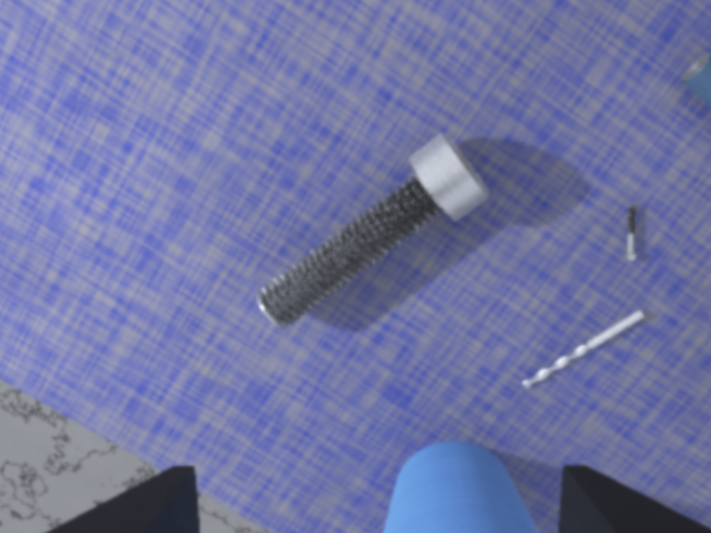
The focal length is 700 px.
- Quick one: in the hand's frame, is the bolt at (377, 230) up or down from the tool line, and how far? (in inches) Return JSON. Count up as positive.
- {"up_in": 1.4}
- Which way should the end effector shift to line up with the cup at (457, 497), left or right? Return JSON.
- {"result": "right"}
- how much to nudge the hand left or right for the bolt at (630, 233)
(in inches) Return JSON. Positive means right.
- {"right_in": 4.1}
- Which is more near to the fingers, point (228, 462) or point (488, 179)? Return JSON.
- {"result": "point (488, 179)"}
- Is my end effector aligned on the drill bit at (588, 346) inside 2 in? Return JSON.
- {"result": false}
